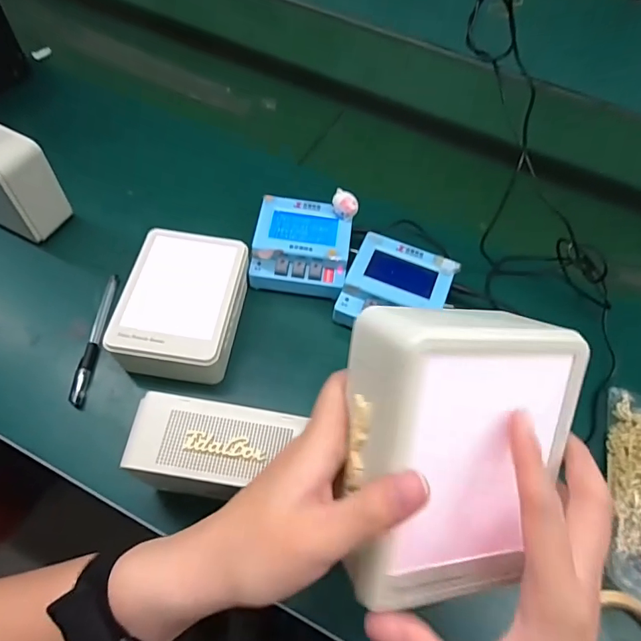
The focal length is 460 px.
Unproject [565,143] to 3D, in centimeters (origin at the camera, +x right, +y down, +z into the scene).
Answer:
(44.8, -32.4, 84.0)

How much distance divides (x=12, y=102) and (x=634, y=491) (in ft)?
2.73

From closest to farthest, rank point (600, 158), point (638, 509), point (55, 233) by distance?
point (638, 509), point (55, 233), point (600, 158)

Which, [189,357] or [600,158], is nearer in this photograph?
[189,357]

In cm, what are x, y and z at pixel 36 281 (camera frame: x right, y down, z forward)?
(-31.1, -4.3, 50.2)

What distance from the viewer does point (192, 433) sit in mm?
315

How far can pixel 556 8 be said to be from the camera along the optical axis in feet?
3.07

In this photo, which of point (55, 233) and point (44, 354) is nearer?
point (44, 354)

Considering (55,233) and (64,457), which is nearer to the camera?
(64,457)

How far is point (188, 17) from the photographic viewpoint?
93.1cm

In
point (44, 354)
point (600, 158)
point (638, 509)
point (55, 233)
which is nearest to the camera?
point (638, 509)

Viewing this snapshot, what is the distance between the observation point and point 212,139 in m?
0.65

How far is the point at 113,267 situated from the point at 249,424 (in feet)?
1.00

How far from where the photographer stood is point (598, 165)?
0.81m

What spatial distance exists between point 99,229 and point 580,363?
1.679 ft

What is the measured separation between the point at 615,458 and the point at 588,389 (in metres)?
0.07

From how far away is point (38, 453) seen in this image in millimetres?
397

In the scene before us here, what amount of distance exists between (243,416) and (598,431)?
0.34 m

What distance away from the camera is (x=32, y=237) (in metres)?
0.50

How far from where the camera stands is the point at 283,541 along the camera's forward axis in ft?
0.63

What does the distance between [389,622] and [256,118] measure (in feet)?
2.15

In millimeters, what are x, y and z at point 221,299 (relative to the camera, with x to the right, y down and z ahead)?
(-93, -20, 431)

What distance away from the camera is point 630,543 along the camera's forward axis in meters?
0.38
